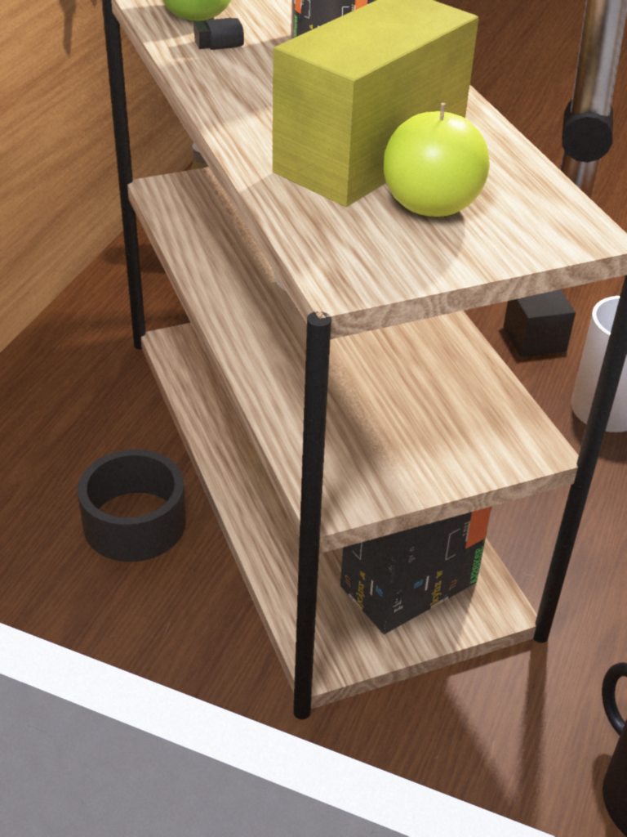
The direct distance between the plug at (x=219, y=33) and the block at (x=540, y=323) works out to 489 mm.
The camera is separated from the block at (x=540, y=323) by 1197 mm.
The straight-line distance between the spot at pixel (x=383, y=334) and the spot at pixel (x=117, y=279) is 485 mm.
The picture puts the spot at pixel (x=296, y=834) at a depth of 427 mm.
Measured in 3D, the distance from the spot at pixel (x=353, y=0) to the spot at pixel (x=153, y=57) is 158 mm.
The spot at pixel (x=296, y=834) and the spot at pixel (x=397, y=632) are 507 mm apart.
